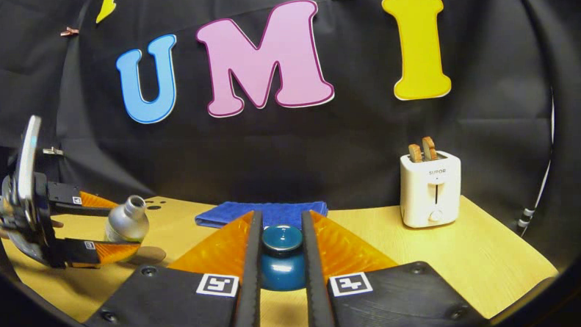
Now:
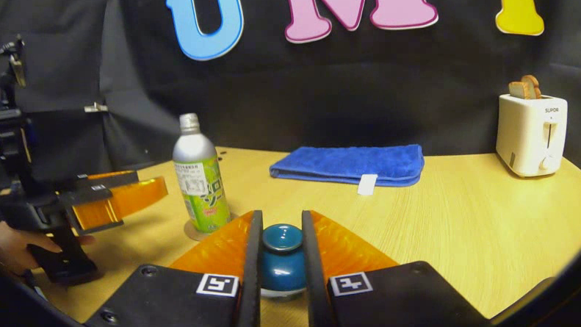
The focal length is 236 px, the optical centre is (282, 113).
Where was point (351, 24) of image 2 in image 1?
[259, 103]
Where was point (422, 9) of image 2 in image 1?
[320, 88]
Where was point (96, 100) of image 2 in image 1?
[53, 144]
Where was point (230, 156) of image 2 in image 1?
[168, 205]
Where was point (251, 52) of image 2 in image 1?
[182, 122]
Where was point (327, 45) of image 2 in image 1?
[241, 119]
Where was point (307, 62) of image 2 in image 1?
[226, 132]
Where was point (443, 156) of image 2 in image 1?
[346, 210]
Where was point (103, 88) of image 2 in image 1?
[59, 134]
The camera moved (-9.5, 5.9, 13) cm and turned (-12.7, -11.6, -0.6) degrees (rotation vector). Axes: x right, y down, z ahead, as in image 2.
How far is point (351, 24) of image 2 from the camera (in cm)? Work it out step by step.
Match in image 1: (259, 103)
Lens distortion: too large to triangulate
Depth ≈ 52.0 cm
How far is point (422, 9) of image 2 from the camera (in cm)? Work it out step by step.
Match in image 1: (320, 88)
Lens distortion: too large to triangulate
Depth ≈ 41.5 cm
